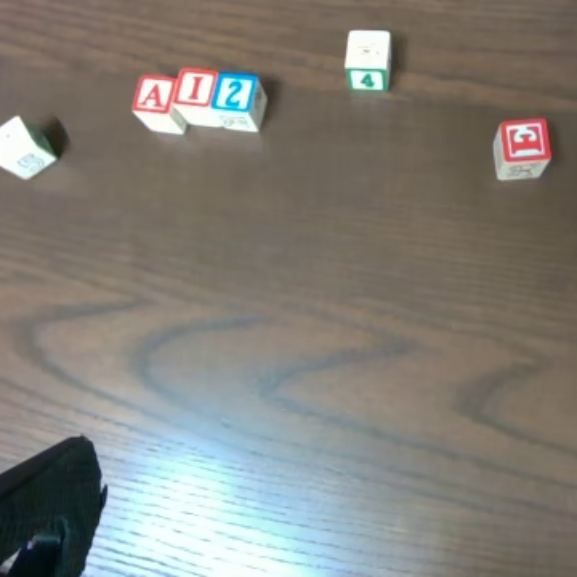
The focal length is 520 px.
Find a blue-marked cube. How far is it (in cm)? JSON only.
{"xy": [241, 98], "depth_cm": 37.1}
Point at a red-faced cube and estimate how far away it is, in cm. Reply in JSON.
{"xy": [162, 119], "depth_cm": 38.6}
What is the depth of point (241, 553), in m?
0.340
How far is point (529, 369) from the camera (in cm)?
34.2
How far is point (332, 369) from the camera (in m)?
0.357
